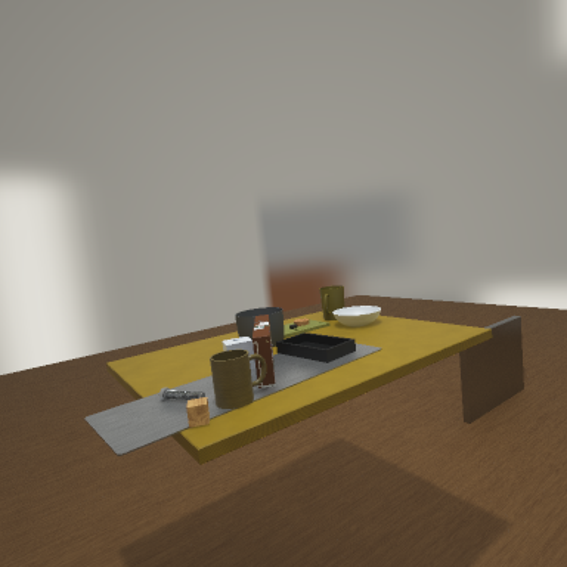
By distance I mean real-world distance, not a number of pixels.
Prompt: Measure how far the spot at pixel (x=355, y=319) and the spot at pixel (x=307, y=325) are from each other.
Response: 17.4 cm

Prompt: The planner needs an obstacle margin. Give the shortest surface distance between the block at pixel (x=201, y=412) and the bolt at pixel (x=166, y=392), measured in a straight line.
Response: 6.1 cm

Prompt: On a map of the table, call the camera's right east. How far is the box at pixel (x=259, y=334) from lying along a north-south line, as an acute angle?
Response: 2 degrees

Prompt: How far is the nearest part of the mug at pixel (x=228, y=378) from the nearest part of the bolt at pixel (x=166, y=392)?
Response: 2.4 cm

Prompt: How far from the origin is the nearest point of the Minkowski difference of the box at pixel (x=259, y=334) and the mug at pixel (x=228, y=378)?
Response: 1.2 cm

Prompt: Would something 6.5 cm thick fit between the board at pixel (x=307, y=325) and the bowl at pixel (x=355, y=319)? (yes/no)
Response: no

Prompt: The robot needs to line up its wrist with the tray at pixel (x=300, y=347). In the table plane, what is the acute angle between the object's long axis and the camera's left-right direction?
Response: 49 degrees

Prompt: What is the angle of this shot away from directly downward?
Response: 84 degrees

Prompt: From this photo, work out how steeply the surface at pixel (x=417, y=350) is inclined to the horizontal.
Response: 2 degrees

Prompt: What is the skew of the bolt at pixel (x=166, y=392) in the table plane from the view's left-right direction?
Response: 26 degrees

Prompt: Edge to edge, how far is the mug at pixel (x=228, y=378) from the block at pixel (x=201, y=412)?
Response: 3.0 cm

